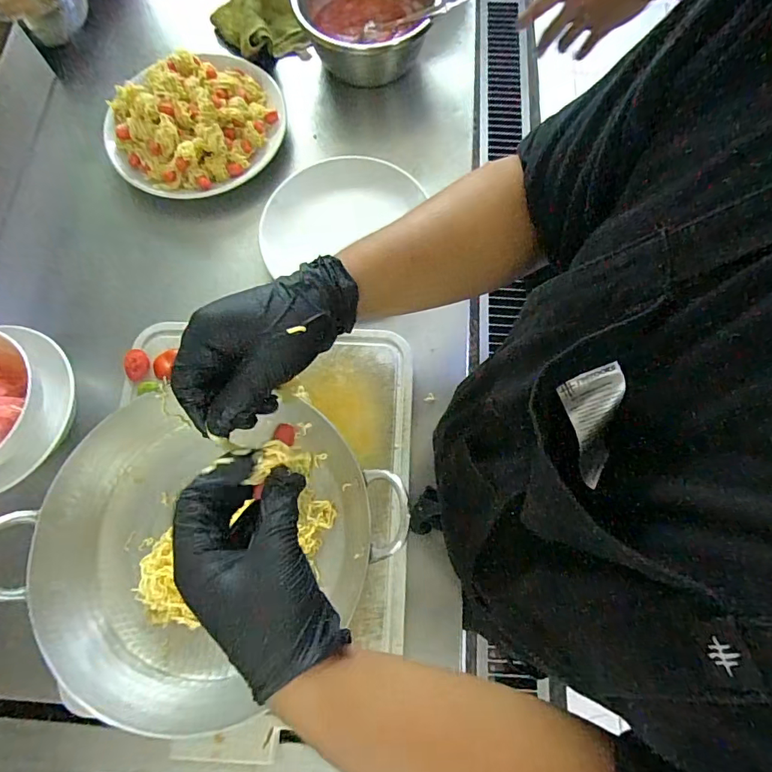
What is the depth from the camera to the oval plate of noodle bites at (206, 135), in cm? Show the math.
Opposite edges: (102, 125), (286, 125)
Physical size parallel to the image plane ≈ 26.0 cm
Size in the image = 286 − 102 = 184 px
Focal length ≈ 460 px
Depth = focal length × physical size / size in the image = 460 × 26.0 / 184 = 65.0 cm
